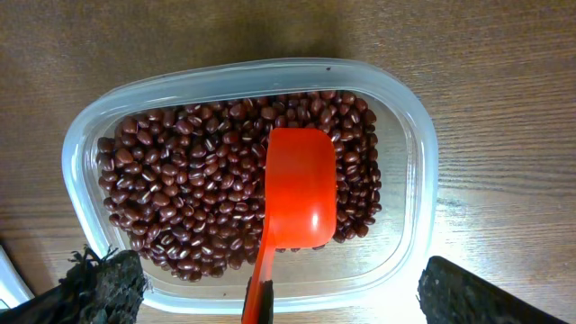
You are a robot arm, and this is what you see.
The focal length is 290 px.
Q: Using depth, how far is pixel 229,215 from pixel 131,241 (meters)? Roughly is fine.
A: 0.05
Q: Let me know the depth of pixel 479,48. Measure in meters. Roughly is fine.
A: 0.17
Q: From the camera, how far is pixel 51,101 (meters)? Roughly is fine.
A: 0.19
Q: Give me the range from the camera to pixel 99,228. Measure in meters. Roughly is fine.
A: 0.14
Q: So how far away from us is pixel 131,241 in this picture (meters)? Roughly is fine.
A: 0.15
